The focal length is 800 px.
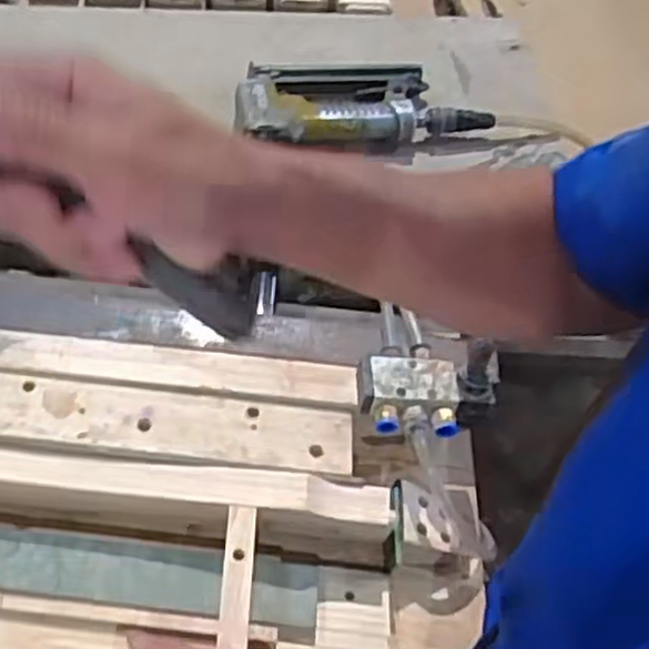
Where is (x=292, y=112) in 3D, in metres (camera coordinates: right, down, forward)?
(-0.033, -0.202, 0.756)

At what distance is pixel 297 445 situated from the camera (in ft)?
2.079

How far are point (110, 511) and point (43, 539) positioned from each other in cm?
5.7

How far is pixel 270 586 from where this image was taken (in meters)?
0.615

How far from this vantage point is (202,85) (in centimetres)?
81.7

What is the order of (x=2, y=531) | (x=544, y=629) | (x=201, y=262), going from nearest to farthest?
(x=201, y=262) < (x=544, y=629) < (x=2, y=531)

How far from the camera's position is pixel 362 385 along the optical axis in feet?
2.199

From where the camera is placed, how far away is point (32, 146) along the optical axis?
278 millimetres

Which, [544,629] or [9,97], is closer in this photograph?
[9,97]

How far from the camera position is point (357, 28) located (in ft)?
2.924

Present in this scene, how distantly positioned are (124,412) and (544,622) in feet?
1.165

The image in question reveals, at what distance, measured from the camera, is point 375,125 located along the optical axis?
77.1cm

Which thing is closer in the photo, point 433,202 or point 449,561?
point 433,202

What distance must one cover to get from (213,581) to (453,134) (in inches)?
18.70

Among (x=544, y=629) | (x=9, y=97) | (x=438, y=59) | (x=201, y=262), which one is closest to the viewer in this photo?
(x=9, y=97)

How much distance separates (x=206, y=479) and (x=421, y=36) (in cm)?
55.9

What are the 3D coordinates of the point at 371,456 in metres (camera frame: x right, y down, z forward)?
(0.038, 0.117, 0.725)

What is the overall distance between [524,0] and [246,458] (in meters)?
0.893

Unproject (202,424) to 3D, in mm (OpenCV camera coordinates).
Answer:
(-99, 79, 630)

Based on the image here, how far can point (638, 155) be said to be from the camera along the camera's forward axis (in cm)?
38.5

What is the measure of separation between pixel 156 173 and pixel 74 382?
383 millimetres

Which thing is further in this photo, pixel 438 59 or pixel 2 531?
pixel 438 59

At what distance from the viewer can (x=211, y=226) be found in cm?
32.3
